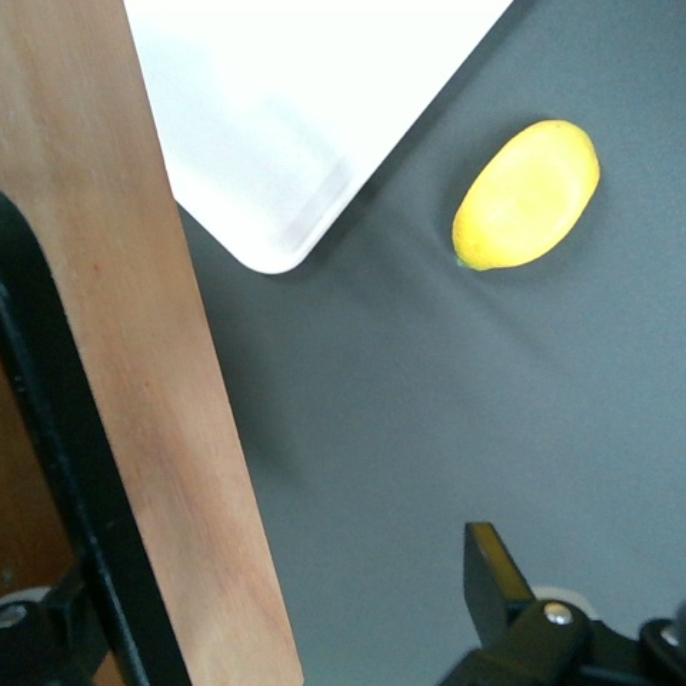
Rotate the picture so its left edge becomes the top. Is the handle now above or below the yellow lemon?
a. above b. below
a. above
In a nearest-first ordering of the yellow lemon and the handle by distance from the camera, would placing the handle second be correct or wrong?
a. wrong b. correct
a. wrong
If the picture were reflected across its vertical centre line, is the yellow lemon then to the right or left of the handle?
a. left b. right
a. left
If the handle and the yellow lemon were towed in a line straight toward the camera, would the handle be in front?
a. yes b. no
a. yes
If rows were numbered upward starting from the bottom edge, which of the yellow lemon or the handle would be in a lower-numbered row?
a. the handle b. the yellow lemon
a. the handle
